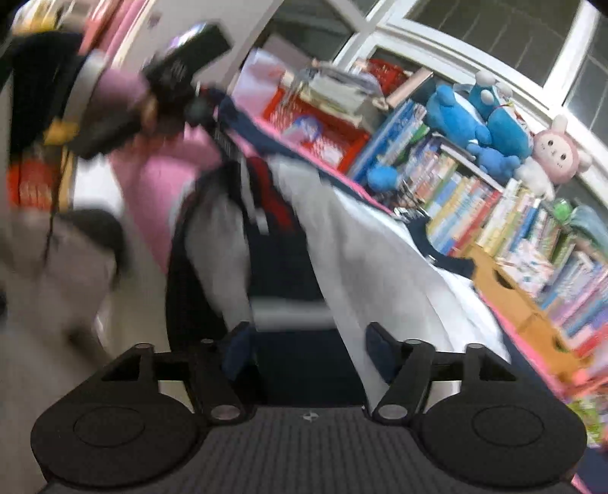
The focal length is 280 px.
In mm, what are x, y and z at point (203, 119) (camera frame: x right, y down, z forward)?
(-89, -120, 204)

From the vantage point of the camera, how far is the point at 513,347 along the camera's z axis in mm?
359

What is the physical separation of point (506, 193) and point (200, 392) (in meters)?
0.782

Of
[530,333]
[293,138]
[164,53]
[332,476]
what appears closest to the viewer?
[332,476]

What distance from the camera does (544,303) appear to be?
526 mm

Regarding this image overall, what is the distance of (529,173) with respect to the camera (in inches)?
22.17

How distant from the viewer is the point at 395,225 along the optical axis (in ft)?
1.743

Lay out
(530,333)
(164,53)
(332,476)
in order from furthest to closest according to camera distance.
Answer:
(530,333) → (164,53) → (332,476)

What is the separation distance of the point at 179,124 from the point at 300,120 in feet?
2.081

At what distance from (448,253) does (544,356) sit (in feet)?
1.231

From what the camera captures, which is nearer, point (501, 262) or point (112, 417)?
point (112, 417)

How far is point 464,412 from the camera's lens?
0.052 meters

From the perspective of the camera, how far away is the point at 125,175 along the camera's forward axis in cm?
27.2

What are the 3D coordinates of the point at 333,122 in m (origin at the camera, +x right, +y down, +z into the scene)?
(0.061, -0.389, 0.724)

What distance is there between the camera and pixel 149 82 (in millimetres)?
178

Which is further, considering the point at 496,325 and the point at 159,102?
the point at 496,325

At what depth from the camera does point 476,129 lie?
585 millimetres

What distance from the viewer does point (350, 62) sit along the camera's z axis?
87.9 cm

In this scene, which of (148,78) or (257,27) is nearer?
(148,78)

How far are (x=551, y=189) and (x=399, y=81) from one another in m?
0.518

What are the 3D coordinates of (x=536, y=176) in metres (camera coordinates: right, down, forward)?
(0.599, -0.231, 0.561)

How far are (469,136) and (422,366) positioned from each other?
0.733 metres

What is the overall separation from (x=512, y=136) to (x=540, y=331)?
48.3 cm
